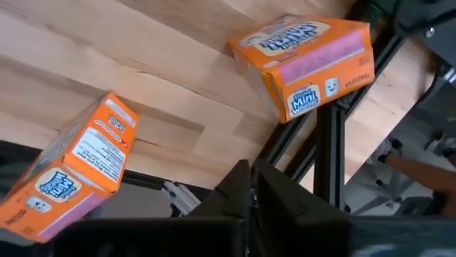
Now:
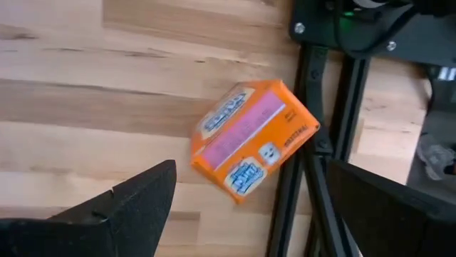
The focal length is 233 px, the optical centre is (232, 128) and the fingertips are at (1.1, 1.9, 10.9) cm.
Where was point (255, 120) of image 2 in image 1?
[335, 53]
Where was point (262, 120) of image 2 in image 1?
[341, 55]
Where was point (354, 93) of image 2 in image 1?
[378, 65]
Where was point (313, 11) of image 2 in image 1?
out of view
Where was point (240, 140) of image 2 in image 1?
[315, 67]
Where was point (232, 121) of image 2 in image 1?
[308, 47]
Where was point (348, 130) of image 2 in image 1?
[358, 95]
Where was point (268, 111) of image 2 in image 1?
[348, 49]
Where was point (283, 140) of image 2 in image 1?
[347, 80]
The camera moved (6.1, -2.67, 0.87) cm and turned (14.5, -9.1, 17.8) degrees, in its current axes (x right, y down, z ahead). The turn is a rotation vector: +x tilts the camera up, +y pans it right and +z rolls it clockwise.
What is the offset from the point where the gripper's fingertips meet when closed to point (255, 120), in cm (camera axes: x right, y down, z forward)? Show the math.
Same point in image 1: (335, 53)
Lens distortion: small
With the camera's turn undone = (335, 53) rotated by (-14.5, 9.1, -17.8) degrees = (354, 77)
Disparity in x = 354 − 255 = 99 px
Pixels from centre = 354 − 232 = 122 px
Depth = (focal length × move right − pixels from centre × move ahead) ÷ disparity = (233 × 6.1 − 122 × 0.87) ÷ 99 = (1421.3 − 106.14) ÷ 99 = 1315.16 ÷ 99 = 13.3 cm
Right of the camera = (x − centre x) × depth ÷ focal length = (255 − 232) × 13.3 ÷ 233 = 1.3 cm
Down from the camera = (y − centre y) × depth ÷ focal length = (120 − 128) × 13.3 ÷ 233 = -0.5 cm
From the fingertips = (right, down, depth) − fingertips = (1.3, -0.5, 13.3) − (1.1, 1.9, 10.9) = (0.2, -2.4, 2.4) cm
Between the fingers? no
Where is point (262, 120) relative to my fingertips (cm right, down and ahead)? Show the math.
Same point in image 1: (341, 55)
Lens distortion: small
With the camera's turn undone = (341, 55) rotated by (-14.5, 9.1, -17.8) degrees = (361, 77)
Disparity in x = 361 − 262 = 99 px
Pixels from centre = 361 − 232 = 129 px
Depth = (focal length × move right − pixels from centre × move ahead) ÷ disparity = (233 × 6.1 − 129 × 0.87) ÷ 99 = (1421.3 − 112.23) ÷ 99 = 1309.07 ÷ 99 = 13.2 cm
Right of the camera = (x − centre x) × depth ÷ focal length = (262 − 232) × 13.2 ÷ 233 = 1.7 cm
Down from the camera = (y − centre y) × depth ÷ focal length = (120 − 128) × 13.2 ÷ 233 = -0.5 cm
From the fingertips = (right, down, depth) − fingertips = (1.7, -0.5, 13.2) − (1.1, 1.9, 10.9) = (0.6, -2.4, 2.3) cm
Between the fingers? no
